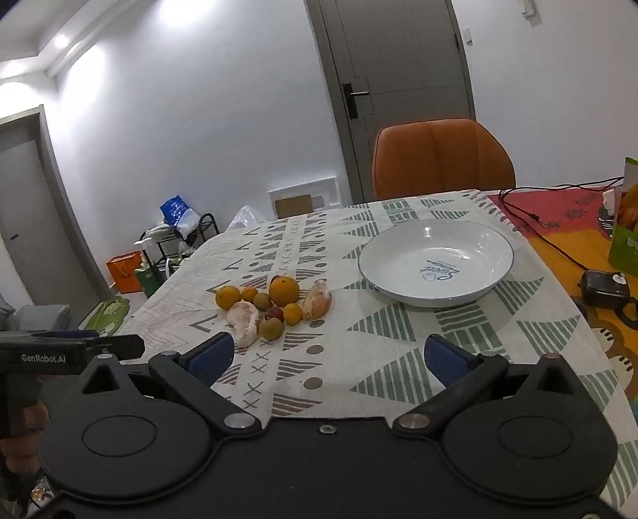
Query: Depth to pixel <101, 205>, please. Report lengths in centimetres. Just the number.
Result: 206.0
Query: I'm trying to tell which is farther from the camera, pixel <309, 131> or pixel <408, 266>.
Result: pixel <309, 131>
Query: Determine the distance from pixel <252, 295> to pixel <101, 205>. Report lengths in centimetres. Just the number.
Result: 258.0
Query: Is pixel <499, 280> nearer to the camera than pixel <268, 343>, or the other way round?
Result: pixel <499, 280>
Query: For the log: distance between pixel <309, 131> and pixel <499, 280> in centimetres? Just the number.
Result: 168.9
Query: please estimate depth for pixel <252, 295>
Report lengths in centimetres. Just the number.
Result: 42.6
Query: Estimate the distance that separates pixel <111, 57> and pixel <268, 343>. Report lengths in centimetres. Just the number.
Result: 259.7
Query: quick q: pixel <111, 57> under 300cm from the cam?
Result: yep
